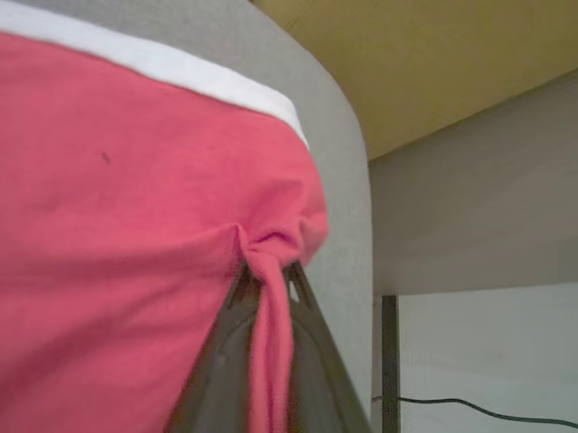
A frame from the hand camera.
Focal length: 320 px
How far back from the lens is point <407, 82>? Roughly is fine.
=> 16 in
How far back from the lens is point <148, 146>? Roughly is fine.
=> 7 in
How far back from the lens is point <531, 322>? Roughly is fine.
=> 22 in
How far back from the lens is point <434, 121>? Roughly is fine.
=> 18 in
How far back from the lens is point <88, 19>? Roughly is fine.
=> 7 in
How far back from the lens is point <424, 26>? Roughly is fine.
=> 13 in
